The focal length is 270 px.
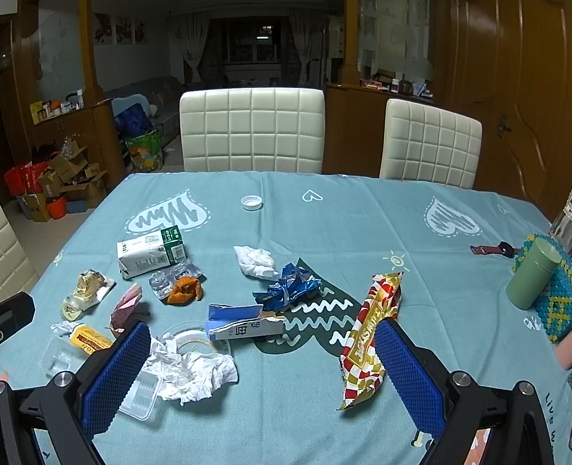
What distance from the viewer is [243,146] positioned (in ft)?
2.385

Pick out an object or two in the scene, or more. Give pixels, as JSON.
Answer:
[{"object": "shiny red-and-gold wrapper", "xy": [371, 333]}]

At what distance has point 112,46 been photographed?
2638 mm

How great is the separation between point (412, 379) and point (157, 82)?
5481 mm

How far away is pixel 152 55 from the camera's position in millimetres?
3858

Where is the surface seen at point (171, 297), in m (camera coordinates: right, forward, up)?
(-0.148, 0.323, -0.084)

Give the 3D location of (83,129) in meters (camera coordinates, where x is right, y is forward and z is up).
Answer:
(-1.704, 1.737, 0.927)

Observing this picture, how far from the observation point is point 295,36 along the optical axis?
4.614 meters

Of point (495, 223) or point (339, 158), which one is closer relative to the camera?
point (495, 223)

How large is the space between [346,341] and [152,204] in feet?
1.524

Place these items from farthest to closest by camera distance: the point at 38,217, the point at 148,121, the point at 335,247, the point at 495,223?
the point at 148,121
the point at 38,217
the point at 495,223
the point at 335,247

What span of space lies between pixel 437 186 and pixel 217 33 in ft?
19.769

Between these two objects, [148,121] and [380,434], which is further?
[148,121]

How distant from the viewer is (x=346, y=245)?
45.0cm

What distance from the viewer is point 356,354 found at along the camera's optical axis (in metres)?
0.273

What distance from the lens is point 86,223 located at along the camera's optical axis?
472 millimetres

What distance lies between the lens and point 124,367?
7.6cm

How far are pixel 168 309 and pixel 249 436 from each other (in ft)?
0.635
